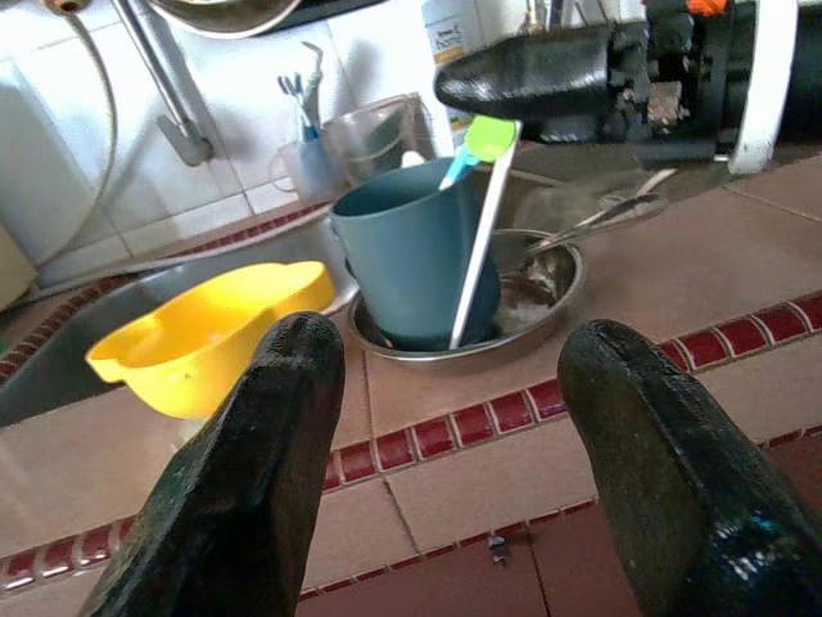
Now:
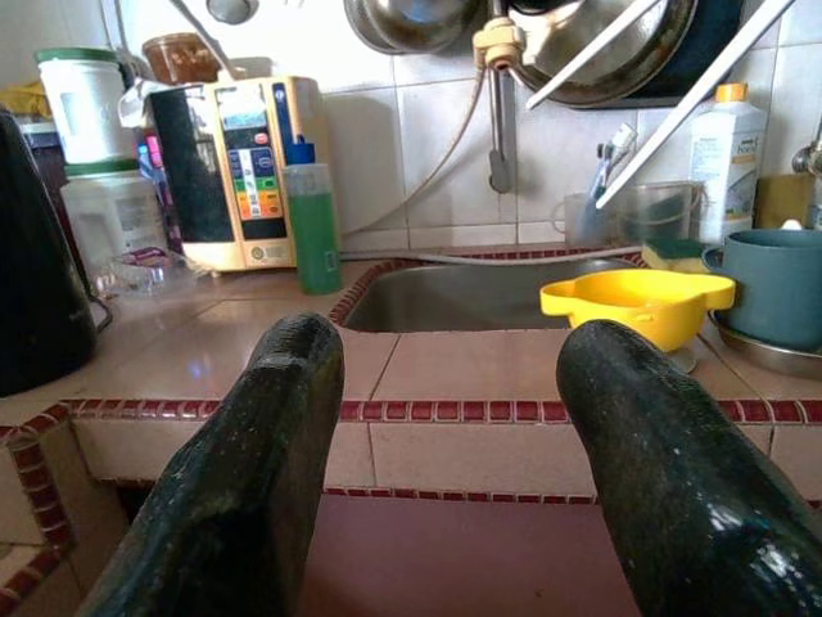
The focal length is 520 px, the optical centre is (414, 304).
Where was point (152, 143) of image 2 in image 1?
out of view
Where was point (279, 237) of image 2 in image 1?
out of view
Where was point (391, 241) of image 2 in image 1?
[104, 254]
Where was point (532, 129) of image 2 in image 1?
[212, 74]
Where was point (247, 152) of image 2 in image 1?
out of view
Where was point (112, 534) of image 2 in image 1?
out of view
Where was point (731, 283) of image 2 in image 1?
[323, 274]
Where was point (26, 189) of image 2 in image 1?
out of view
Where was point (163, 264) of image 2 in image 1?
out of view
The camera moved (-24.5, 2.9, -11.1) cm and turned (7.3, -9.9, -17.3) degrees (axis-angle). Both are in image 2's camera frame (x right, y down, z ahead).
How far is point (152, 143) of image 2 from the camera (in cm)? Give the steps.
Match in image 1: out of view, so can't triangulate
Depth ≈ 79.3 cm
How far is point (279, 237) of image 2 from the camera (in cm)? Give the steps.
Match in image 1: out of view, so can't triangulate
Depth ≈ 76.4 cm
